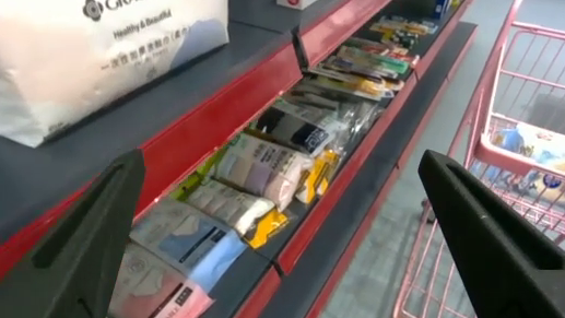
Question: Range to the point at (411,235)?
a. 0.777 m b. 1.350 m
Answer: b

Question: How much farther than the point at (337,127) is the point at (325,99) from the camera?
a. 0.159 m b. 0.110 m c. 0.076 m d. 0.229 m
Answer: a

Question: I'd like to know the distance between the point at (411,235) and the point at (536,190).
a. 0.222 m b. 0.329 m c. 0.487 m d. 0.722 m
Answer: d

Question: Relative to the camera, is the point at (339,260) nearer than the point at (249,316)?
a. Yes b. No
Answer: b

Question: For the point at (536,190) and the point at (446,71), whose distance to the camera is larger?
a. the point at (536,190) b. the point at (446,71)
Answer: b

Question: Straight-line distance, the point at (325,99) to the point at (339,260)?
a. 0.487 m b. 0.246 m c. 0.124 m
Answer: a

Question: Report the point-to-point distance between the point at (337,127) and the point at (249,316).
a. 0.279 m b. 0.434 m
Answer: b

